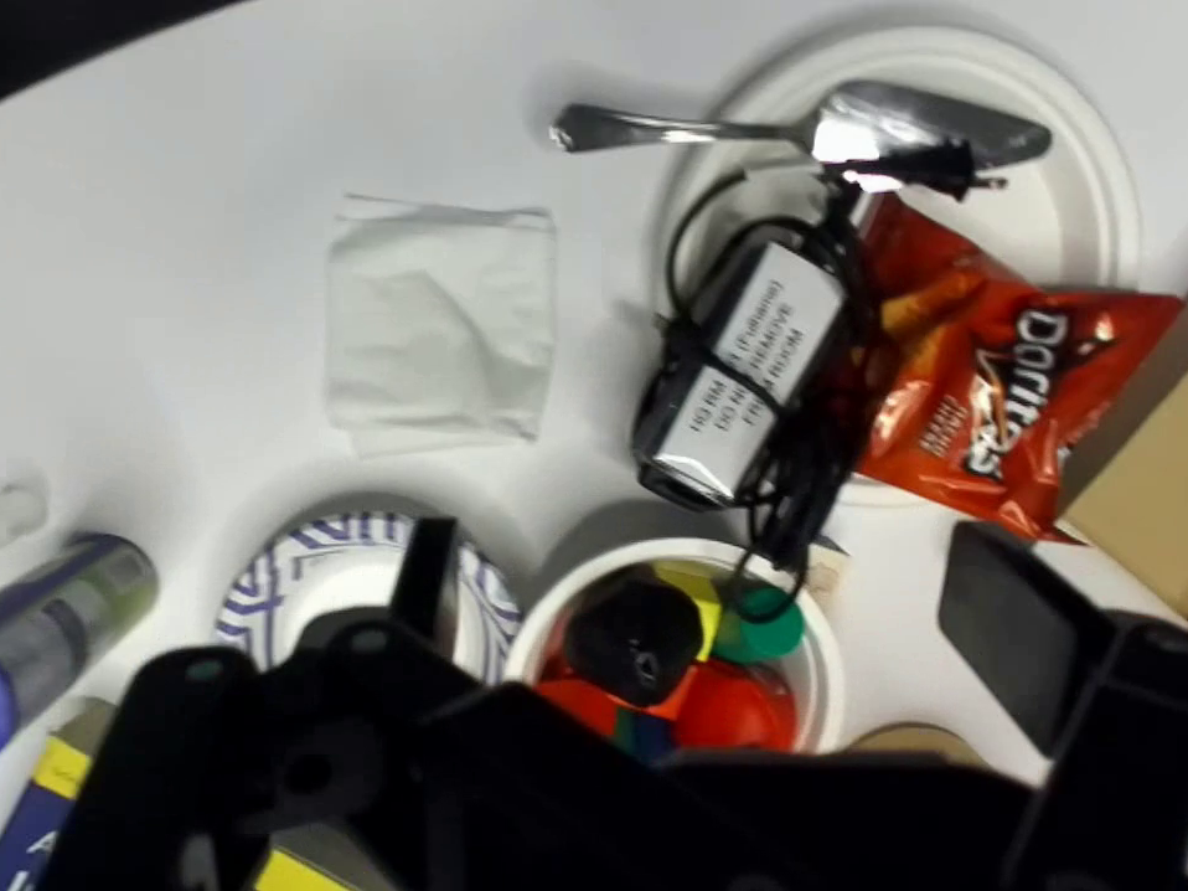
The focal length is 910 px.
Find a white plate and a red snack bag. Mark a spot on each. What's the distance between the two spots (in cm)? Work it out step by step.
White plate: at (1053, 225), depth ≈ 43.4 cm
Red snack bag: at (1021, 355), depth ≈ 39.7 cm
Offset across the image ≈ 7.5 cm
Depth offset = 43.4 - 39.7 = 3.7 cm
Total distance = √(offset across the image² + depth offset²) = √(7.5² + 3.7²) = 8.4 cm
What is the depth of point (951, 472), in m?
0.401
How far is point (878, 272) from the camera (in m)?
0.424
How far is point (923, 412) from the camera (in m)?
0.399
